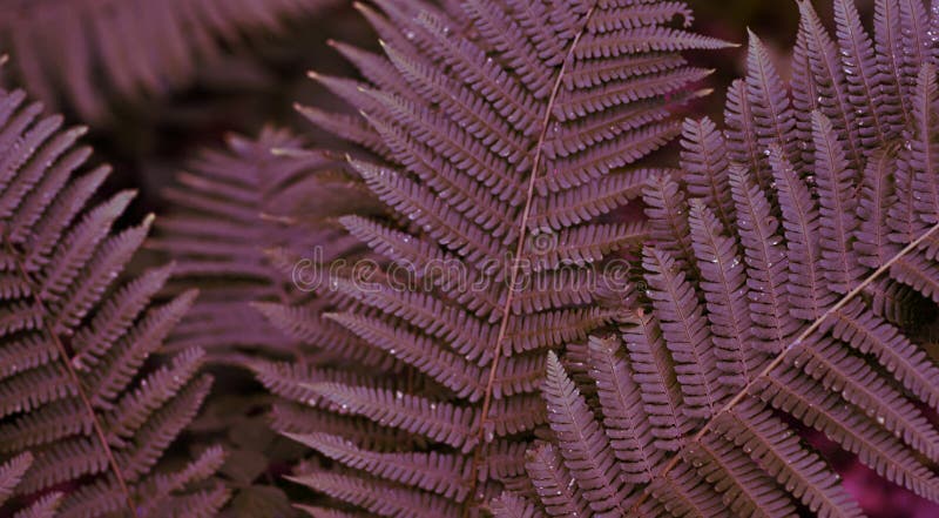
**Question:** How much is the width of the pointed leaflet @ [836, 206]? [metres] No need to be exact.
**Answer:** 0.02m

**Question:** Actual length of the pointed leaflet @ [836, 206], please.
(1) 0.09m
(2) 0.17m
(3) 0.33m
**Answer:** (1) 0.09m

